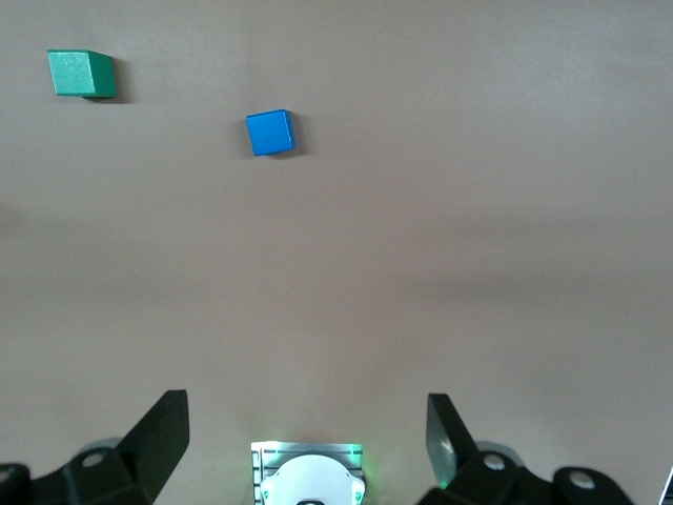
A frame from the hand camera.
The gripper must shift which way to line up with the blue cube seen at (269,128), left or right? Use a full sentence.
With respect to the fingers, the blue cube seen at (269,128) is located on the left.
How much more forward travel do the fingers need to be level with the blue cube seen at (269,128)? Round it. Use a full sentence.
In the pointing direction, the distance still to close between the jaws and the blue cube seen at (269,128) is 0.36 m.
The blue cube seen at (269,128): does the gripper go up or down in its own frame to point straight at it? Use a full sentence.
In the gripper's own frame, the vertical direction toward the blue cube seen at (269,128) is up.
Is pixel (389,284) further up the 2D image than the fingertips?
Yes.
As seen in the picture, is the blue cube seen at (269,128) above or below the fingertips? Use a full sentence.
The blue cube seen at (269,128) appears above the fingertips in the picture.
